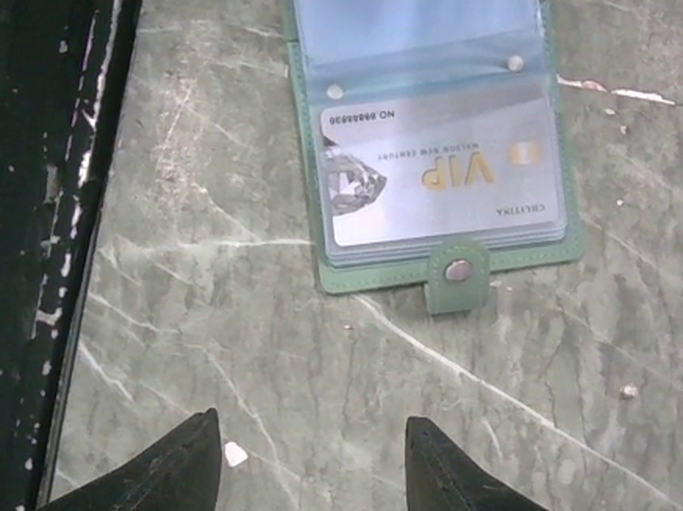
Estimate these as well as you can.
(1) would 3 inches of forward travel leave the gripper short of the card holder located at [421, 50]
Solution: yes
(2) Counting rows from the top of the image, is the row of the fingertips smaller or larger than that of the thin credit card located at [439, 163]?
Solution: larger
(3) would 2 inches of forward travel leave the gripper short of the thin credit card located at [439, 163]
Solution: yes
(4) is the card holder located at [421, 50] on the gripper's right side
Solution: yes
